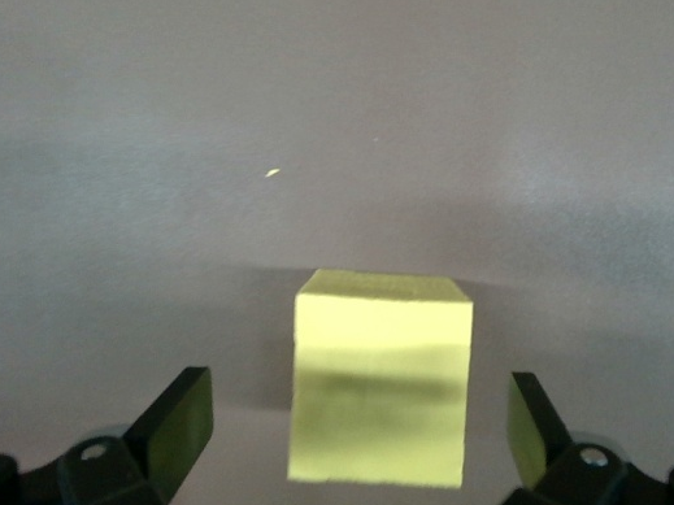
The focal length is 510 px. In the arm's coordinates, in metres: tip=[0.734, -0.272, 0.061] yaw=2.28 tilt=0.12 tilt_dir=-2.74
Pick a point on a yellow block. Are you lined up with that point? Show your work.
Yellow block: at (383, 339)
Spot straight below the gripper: (361, 394)
Gap right in the picture ≈ 0.008 m
Gap up in the picture ≈ 0.018 m
Picture right, in the arm's axes = (cos(yaw), sin(yaw)) = (cos(2.28), sin(2.28)) = (-0.651, 0.759)
Picture up, in the arm's axes = (-sin(yaw), cos(yaw)) = (-0.759, -0.651)
Move = gap right × picture right + gap up × picture up = 0.008 × (-0.651, 0.759) + 0.018 × (-0.759, -0.651) = (-0.019, -0.006) m
New position = tip + move = (0.734, -0.272) + (-0.019, -0.006) = (0.715, -0.278) m
Distance to move = √((-0.019)² + (-0.006)²) = 0.01992 m
Lined up (within 0.02 m)? 0.01992 < 0.02, so yes
